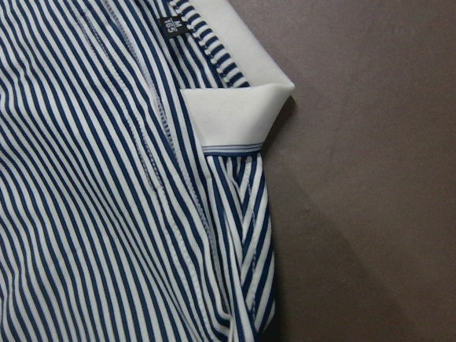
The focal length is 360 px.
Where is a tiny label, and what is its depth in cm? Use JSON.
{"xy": [173, 27], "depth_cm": 21.6}
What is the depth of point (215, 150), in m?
0.197
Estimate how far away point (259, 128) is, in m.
0.197
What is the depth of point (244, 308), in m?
0.173
